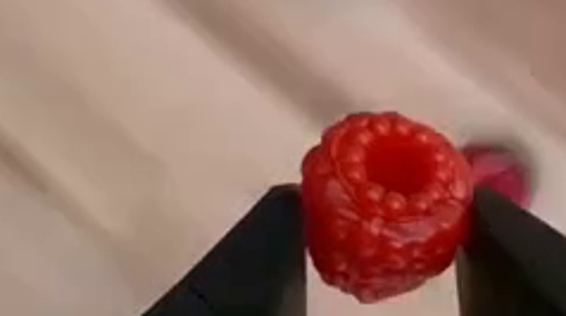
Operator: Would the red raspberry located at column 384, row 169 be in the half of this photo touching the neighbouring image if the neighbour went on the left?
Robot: no
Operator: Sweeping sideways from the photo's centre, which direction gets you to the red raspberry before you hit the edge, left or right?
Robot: right
